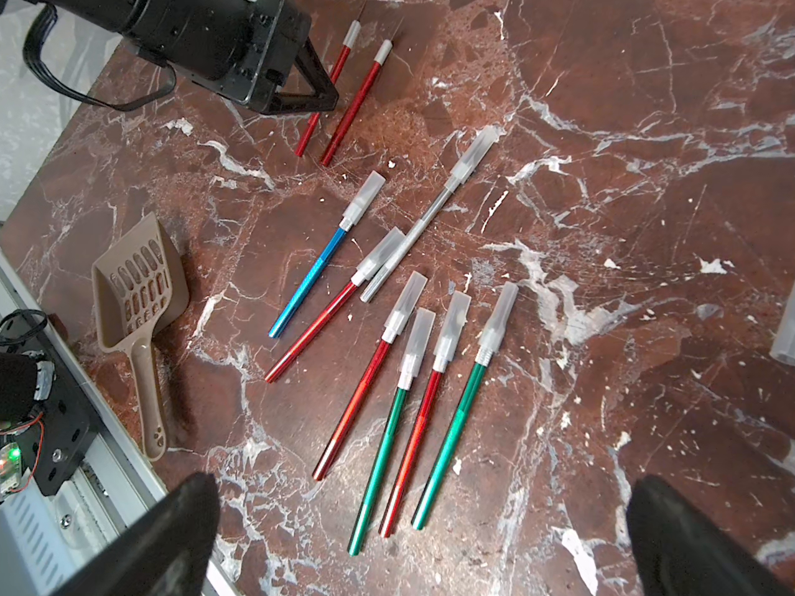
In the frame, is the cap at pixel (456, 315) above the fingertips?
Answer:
Yes.
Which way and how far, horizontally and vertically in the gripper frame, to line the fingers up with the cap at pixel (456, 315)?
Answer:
The gripper should go 2.1 centimeters right and 6.4 centimeters down.
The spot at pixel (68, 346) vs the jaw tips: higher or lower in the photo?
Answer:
In the photo, the spot at pixel (68, 346) appears higher than the jaw tips.
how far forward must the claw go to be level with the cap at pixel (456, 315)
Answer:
Something like 15.7 centimeters.
